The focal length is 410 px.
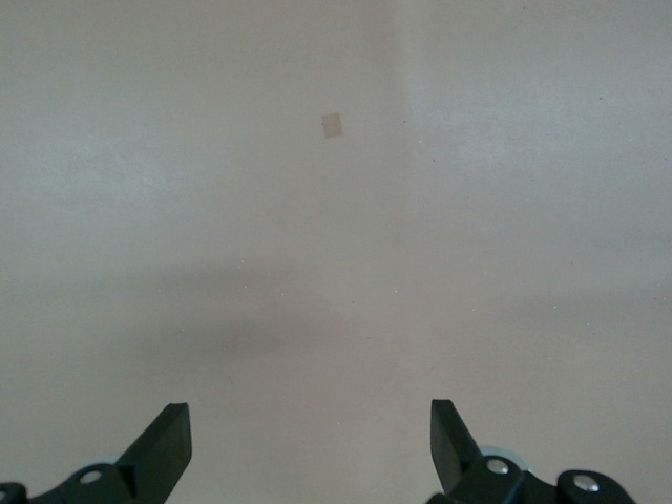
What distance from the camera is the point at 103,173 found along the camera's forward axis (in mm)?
566

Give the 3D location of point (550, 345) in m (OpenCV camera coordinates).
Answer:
(0.297, 0.126, 0.568)

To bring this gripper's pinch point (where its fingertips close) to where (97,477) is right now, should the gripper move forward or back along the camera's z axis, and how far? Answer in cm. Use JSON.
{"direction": "back", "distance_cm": 6.1}

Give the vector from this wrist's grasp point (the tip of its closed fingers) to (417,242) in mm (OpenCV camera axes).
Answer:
(117, -82, 393)

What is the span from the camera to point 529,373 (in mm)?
575

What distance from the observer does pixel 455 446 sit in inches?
4.61

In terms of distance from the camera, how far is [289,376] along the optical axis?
59.4 cm

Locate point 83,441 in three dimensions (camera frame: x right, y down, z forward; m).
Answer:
(-0.397, 0.287, 0.625)

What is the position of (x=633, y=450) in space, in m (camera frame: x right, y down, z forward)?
(0.425, 0.281, 0.583)

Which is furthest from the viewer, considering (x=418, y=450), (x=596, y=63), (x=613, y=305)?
(x=418, y=450)

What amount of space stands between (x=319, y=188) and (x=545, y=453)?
50.4cm

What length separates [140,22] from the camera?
535mm

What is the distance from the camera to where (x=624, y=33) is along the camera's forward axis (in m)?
0.508

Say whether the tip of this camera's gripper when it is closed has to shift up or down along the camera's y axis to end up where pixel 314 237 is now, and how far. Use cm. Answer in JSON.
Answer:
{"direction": "up", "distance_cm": 8.8}

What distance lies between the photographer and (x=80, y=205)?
0.574 metres

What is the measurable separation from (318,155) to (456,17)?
0.248m

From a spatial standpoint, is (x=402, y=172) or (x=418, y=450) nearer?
(x=402, y=172)

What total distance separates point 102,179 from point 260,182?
0.741 ft

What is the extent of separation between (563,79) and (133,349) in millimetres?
701

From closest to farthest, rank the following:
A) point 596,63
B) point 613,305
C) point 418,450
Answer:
1. point 596,63
2. point 613,305
3. point 418,450

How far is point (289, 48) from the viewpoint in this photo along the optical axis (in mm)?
531

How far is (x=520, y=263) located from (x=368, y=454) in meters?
0.355

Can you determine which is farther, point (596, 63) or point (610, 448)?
point (610, 448)

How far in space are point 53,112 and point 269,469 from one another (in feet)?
1.973

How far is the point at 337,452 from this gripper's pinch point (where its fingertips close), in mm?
499

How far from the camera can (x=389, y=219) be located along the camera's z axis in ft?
1.821
